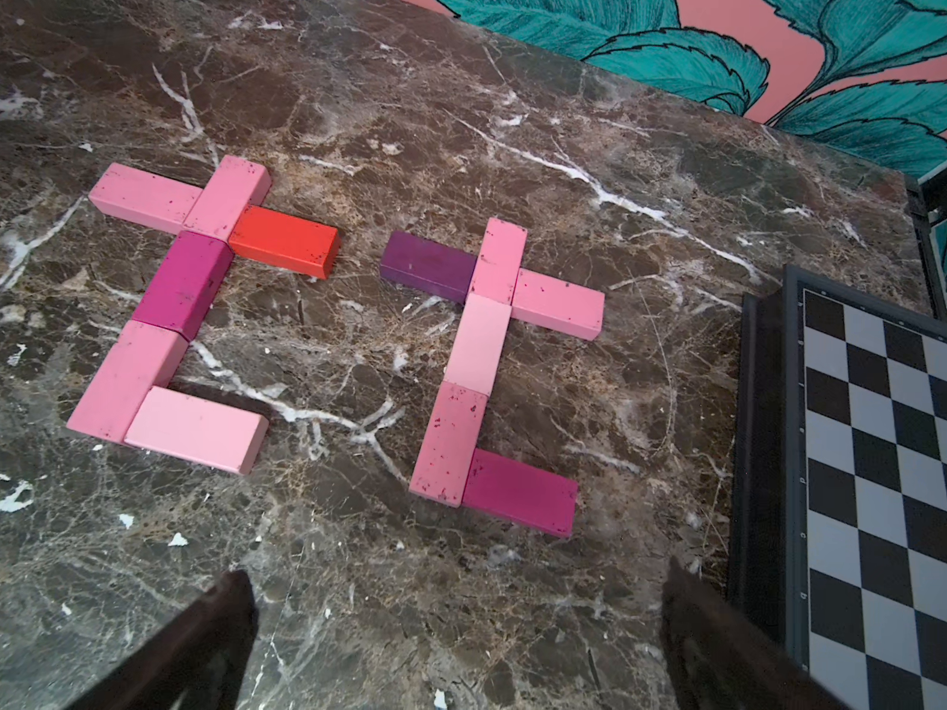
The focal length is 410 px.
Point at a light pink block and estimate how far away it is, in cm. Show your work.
Location: (189, 428)
Endpoints: (137, 413), (259, 447)
Apparent size = √((259 - 137)² + (447 - 413)²) = 127 px
True size ≈ 6.4 cm
Depth = focal length · true size / apparent size = 410 · 6.4 / 127 = 20.7 cm
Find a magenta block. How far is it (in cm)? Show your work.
Location: (189, 275)
Endpoints: (163, 327), (208, 236)
Apparent size = √((208 - 163)² + (327 - 236)²) = 102 px
True size ≈ 5.8 cm
Depth = focal length · true size / apparent size = 410 · 5.8 / 102 = 23.3 cm
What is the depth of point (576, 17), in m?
0.387
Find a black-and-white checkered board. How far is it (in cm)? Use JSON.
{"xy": [915, 628], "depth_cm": 20.0}
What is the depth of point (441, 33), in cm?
37.0
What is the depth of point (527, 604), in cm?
21.5
